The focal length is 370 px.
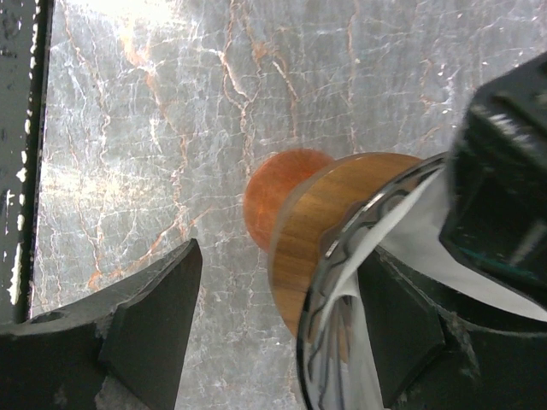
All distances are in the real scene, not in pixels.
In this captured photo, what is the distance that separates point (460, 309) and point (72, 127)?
26.2cm

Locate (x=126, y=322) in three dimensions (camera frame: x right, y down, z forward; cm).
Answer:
(-3.1, 2.5, 7.8)

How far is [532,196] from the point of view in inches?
2.46

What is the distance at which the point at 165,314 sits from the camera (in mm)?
103

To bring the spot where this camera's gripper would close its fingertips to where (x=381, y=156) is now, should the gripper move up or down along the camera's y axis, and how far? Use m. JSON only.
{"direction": "up", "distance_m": 0.037}

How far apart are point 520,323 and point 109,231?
266mm

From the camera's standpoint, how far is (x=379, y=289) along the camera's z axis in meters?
0.11

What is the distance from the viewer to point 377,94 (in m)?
0.29

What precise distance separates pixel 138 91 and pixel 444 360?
0.25m

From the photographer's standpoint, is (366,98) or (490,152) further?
(366,98)

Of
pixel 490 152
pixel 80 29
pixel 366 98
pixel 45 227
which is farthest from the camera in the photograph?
pixel 366 98

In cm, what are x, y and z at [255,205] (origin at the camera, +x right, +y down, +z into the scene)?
(-1.3, 0.0, 28.9)

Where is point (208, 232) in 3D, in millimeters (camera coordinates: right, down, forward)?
(-51, 22, 289)

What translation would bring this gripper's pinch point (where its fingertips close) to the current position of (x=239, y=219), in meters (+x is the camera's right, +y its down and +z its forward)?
(-0.028, -0.006, 0.142)

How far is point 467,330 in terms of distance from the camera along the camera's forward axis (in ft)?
0.20

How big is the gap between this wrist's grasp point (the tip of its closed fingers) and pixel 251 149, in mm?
147

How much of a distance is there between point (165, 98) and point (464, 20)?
247 millimetres

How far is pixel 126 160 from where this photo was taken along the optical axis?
0.873ft

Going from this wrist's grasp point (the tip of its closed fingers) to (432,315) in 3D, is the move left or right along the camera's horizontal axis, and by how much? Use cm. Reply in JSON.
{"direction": "right", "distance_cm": 3.1}

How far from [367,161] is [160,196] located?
176mm

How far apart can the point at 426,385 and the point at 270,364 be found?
0.880 feet

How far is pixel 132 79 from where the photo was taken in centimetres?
25.6

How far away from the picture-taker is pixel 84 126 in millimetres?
256

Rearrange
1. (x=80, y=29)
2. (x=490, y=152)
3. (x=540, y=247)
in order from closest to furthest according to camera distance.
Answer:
(x=490, y=152) → (x=540, y=247) → (x=80, y=29)

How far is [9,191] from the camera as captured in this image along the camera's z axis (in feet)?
0.84

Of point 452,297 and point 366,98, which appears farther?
point 366,98
